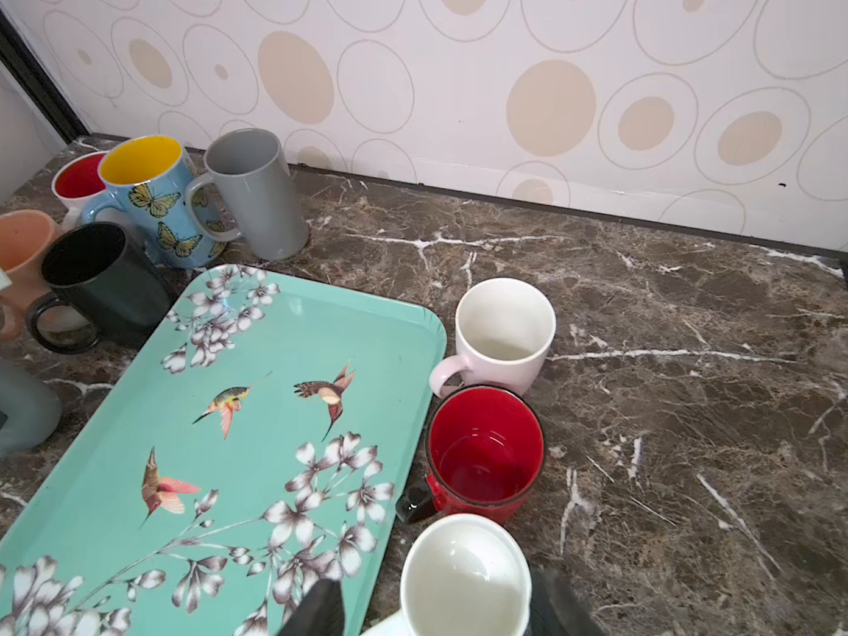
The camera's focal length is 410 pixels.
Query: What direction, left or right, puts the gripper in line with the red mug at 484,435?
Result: right
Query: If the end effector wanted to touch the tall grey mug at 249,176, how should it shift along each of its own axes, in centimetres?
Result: 19.4 to the left, 6.1 up, 38.7 forward
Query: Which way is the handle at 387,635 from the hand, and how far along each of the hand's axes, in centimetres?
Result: 3.1 to the left, 16.1 down, 9.0 forward
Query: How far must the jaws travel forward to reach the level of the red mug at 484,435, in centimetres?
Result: 23.0
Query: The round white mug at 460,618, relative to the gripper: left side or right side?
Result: right
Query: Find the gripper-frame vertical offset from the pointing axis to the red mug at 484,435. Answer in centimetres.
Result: 12.4 down
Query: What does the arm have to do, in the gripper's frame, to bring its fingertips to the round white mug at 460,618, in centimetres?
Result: 1.4 to the right, 15.6 down, 9.8 forward
